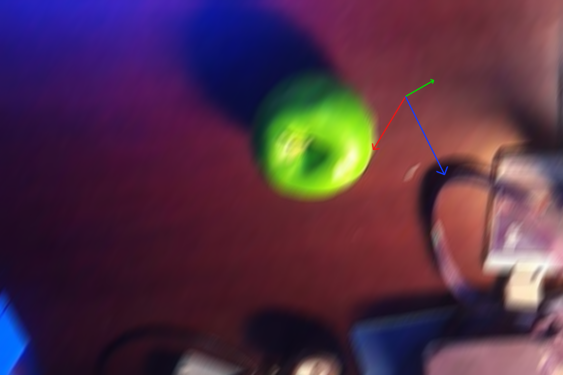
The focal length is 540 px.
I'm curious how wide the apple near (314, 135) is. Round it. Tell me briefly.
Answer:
Looks like 8 cm.
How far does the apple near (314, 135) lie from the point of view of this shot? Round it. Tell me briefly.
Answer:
The camera is 33 cm from the apple near (314, 135).
